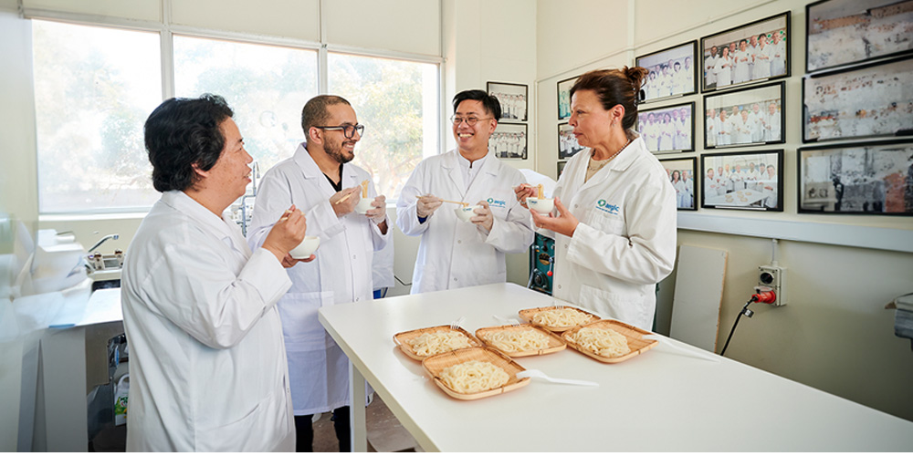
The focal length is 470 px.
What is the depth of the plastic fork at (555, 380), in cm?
115.2
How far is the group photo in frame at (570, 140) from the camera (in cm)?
440.2
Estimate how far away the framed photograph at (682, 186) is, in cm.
322.9
